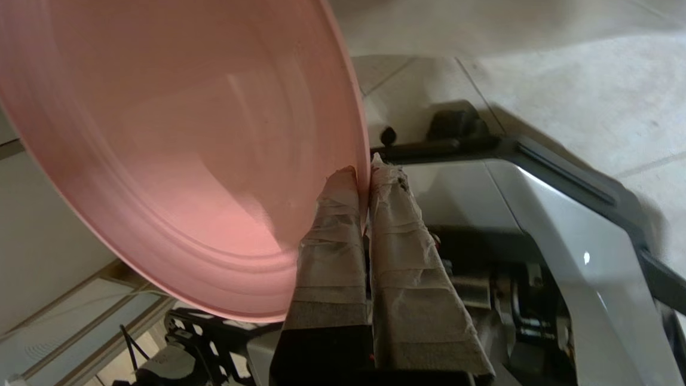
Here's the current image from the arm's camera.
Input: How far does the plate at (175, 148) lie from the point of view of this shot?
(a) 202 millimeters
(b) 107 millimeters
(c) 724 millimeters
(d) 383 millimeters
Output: a
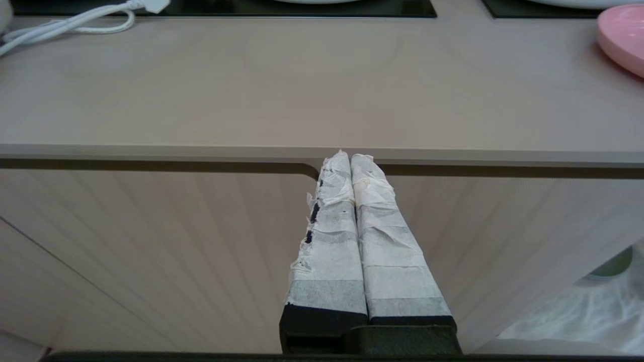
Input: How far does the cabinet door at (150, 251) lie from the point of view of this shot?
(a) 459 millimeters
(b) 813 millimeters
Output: a
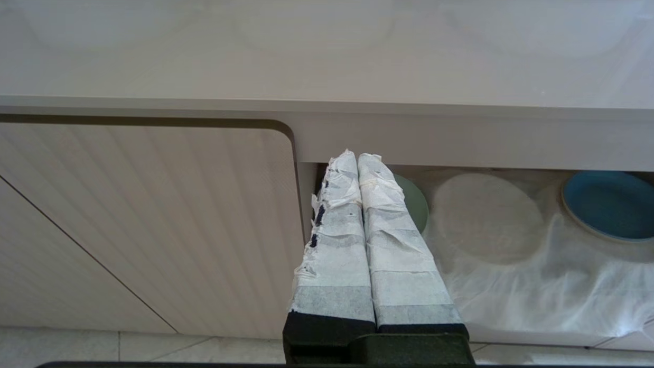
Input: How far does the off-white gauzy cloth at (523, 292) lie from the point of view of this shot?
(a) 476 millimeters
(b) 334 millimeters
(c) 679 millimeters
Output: c
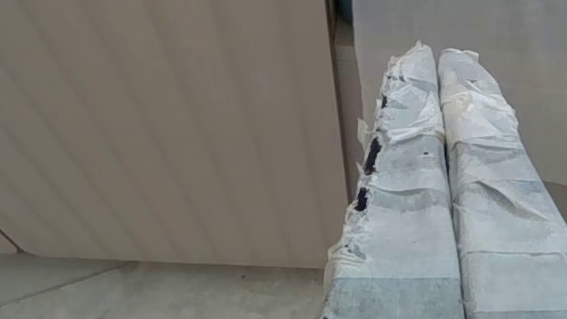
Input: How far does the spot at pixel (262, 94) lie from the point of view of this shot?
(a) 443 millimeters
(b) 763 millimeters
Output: a
